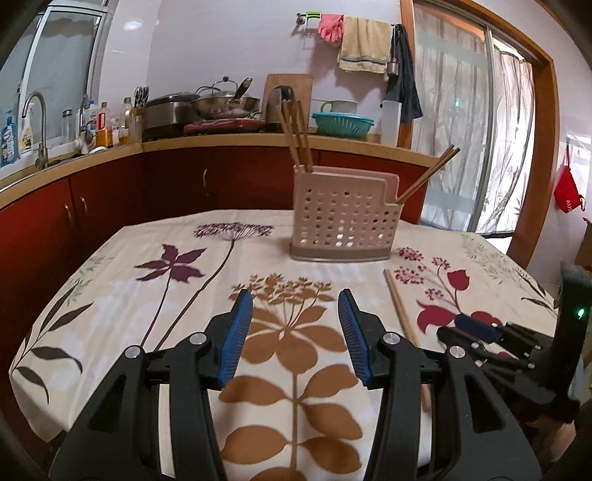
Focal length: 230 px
Of the two, the spot at (x=242, y=92) and the spot at (x=402, y=203), the farther is the spot at (x=242, y=92).
Of the spot at (x=308, y=402) and the spot at (x=457, y=222), the lower depth value goes to the spot at (x=308, y=402).
The distance from the camera to the spot at (x=123, y=200) is 27.0 inches.
From the lens, the spot at (x=221, y=259) is about 14.1 inches away.
Measured in 3D, the distance from the spot at (x=123, y=200) to the spot at (x=330, y=44) is 48.4 inches.
The spot at (x=330, y=44) appears at a camera distance of 34.2 inches.
